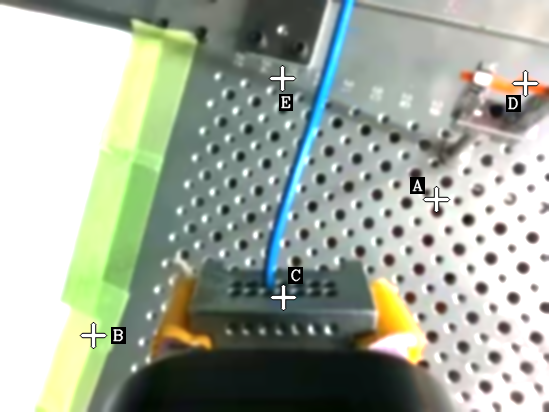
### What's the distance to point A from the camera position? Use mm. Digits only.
341

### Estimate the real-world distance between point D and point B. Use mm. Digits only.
332

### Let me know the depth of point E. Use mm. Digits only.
363

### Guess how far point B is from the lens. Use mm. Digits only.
385

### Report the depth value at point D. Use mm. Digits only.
183

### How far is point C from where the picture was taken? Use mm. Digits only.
118

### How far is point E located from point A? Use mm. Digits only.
134

